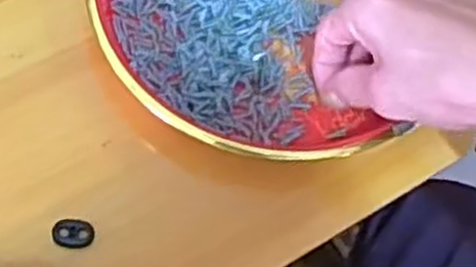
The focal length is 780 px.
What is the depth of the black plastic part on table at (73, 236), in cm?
42.0
